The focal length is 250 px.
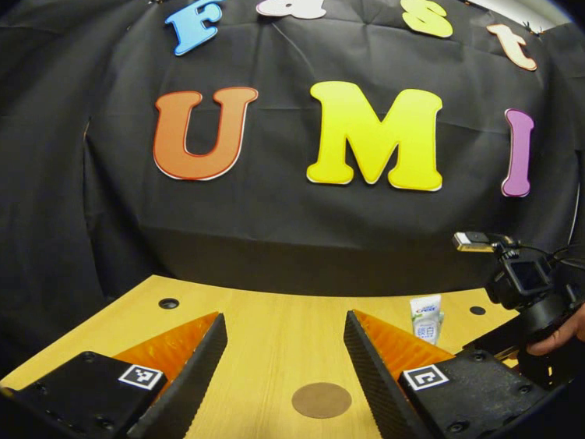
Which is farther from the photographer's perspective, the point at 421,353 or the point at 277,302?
the point at 277,302

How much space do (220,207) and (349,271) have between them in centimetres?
37.1

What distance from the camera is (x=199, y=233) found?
0.60 metres

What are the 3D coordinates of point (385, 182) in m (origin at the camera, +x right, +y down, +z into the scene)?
(0.228, -0.101, 0.572)

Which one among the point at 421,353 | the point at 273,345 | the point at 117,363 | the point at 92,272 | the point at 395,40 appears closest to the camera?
the point at 117,363

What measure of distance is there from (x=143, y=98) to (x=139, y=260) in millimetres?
541

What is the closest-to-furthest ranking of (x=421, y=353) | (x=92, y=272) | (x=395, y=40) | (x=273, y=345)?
(x=421, y=353), (x=273, y=345), (x=395, y=40), (x=92, y=272)

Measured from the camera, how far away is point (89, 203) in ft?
1.88

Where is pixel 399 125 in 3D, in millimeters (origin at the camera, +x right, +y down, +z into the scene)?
(262, -260, 535)

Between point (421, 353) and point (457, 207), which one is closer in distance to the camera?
point (421, 353)

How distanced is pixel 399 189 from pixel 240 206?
0.39 m

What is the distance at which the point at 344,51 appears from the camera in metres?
0.52

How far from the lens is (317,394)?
0.955ft

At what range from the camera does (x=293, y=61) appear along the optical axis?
53.1 centimetres

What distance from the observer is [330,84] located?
1.750ft

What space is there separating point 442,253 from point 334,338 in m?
0.40

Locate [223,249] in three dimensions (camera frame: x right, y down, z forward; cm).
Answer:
(-17.3, 8.5, 61.0)

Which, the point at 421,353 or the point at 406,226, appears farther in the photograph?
the point at 406,226

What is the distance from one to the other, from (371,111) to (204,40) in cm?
54.4

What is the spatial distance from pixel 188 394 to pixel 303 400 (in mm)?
313

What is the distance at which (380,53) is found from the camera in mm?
505

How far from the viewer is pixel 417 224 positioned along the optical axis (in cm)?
57.4

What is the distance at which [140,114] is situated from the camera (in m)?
0.55
